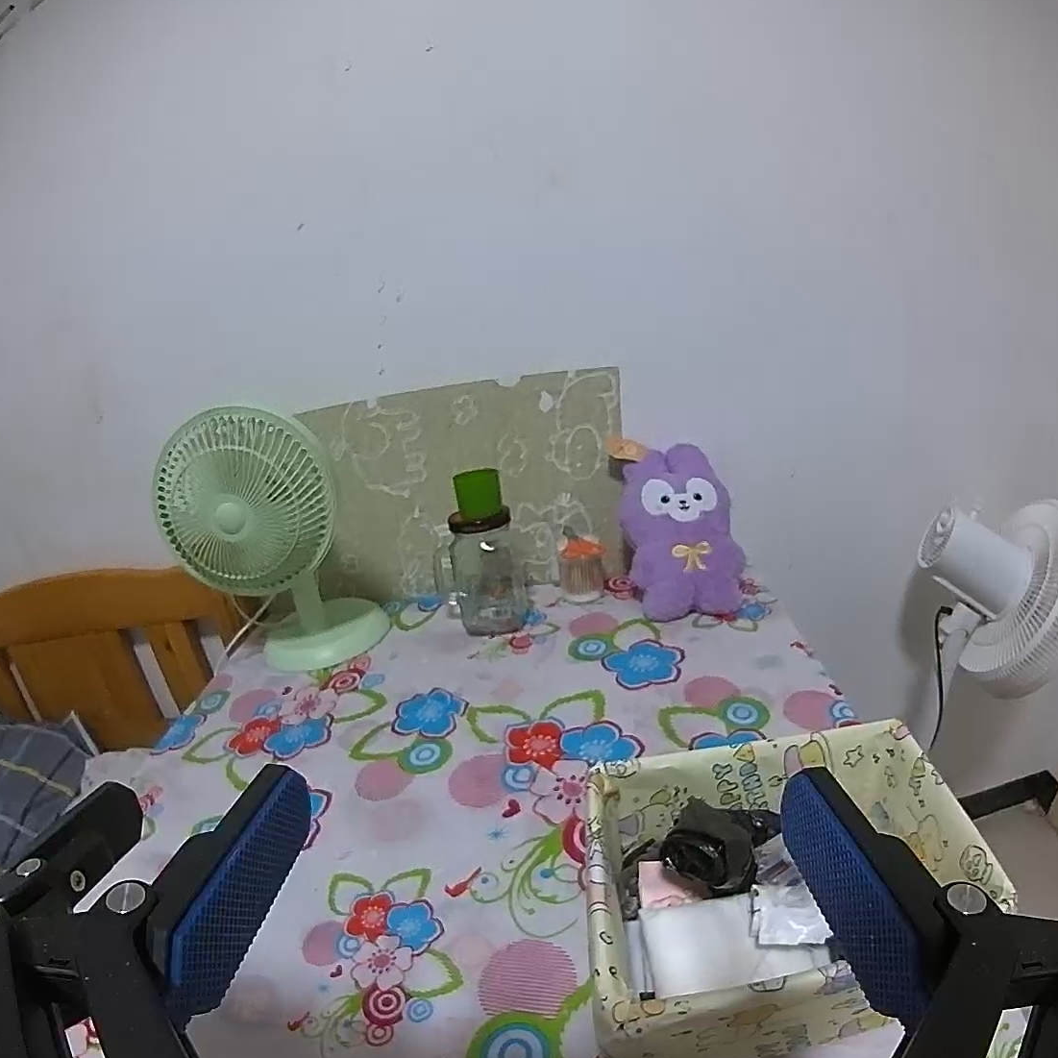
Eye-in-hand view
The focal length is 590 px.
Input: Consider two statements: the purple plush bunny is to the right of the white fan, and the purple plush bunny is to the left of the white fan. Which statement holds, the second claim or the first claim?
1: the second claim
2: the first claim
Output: 1
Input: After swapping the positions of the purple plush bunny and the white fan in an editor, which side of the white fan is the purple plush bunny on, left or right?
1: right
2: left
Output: 1
